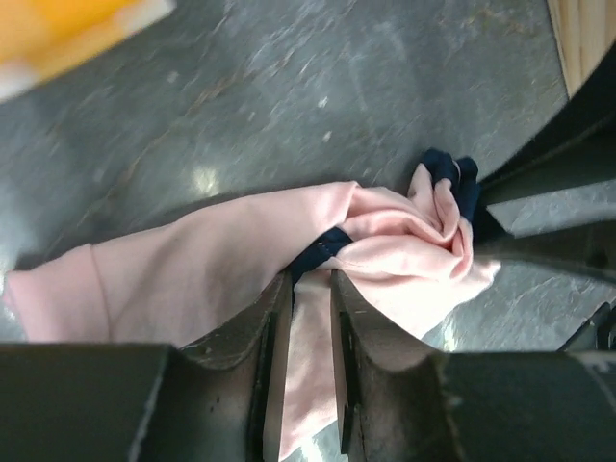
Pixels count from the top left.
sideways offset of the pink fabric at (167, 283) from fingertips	47 mm left
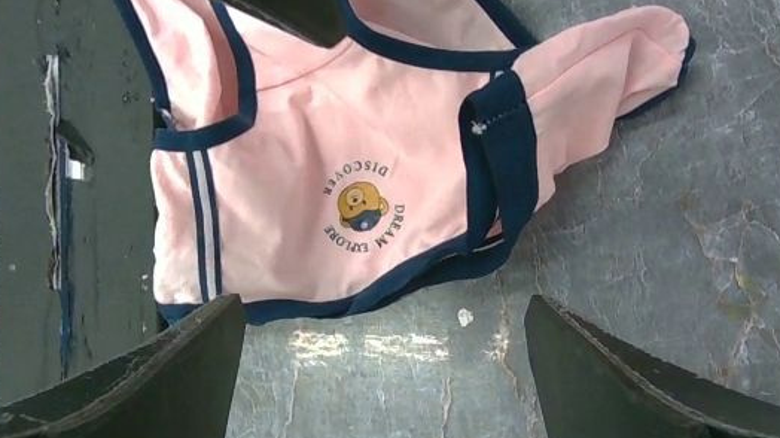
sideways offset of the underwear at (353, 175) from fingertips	14 mm left
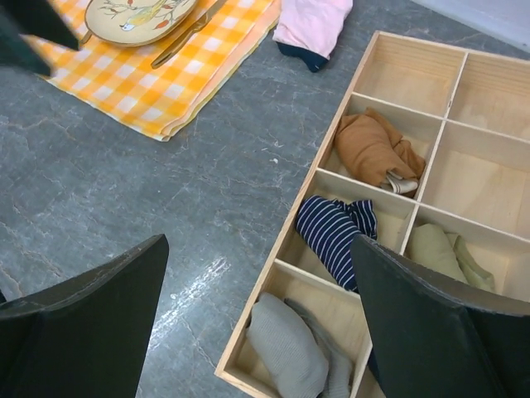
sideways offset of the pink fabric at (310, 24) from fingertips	73 mm right
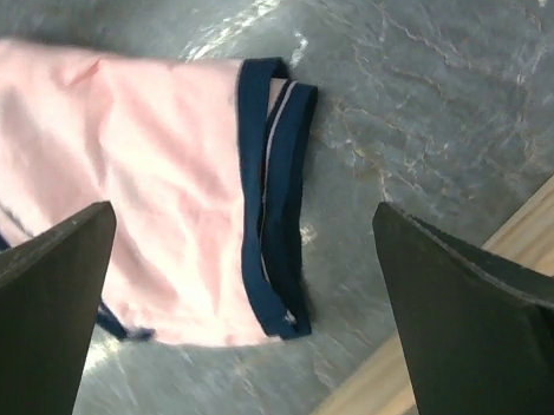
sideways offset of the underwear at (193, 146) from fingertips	26 mm left
